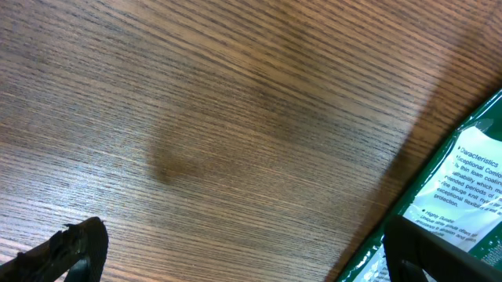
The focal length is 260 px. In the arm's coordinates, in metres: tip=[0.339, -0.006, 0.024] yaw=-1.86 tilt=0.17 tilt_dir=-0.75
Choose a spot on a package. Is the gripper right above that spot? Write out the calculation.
Package: pixel (450, 202)
Going straight down, the gripper lands at: (244, 186)
Offset right in the picture: about 0.114 m
Offset up in the picture: about -0.012 m
Picture right, in the arm's axes = (cos(yaw), sin(yaw)) = (cos(-1.86), sin(-1.86)) = (-0.285, -0.958)
Picture up, in the arm's axes = (-sin(yaw), cos(yaw)) = (0.958, -0.285)
Move = offset right * picture right + offset up * picture up = 0.114 * (-0.285, -0.958) + (-0.012) * (0.958, -0.285) = (-0.044, -0.106) m
Target = tip + move = (0.339, -0.006) + (-0.044, -0.106) = (0.295, -0.112) m
Length of the move = sqrt((-0.044)^2 + (-0.106)^2) = 0.115 m
Lined up (within 0.02 m)? 0.115 >= 0.02, so no
